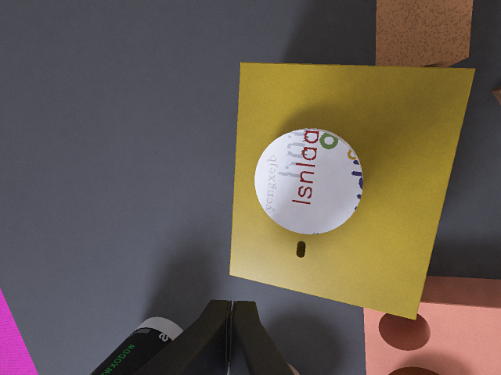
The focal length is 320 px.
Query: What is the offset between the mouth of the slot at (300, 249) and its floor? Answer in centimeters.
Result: 0.8
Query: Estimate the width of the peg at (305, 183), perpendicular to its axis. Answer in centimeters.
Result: 4.6
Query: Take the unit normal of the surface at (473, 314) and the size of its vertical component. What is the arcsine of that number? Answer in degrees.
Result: 90
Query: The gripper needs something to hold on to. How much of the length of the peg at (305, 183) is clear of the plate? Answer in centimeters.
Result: 1.0
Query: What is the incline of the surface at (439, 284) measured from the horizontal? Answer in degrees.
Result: 90
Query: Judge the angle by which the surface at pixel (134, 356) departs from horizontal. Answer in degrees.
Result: 90
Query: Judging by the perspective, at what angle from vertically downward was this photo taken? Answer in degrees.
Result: 23
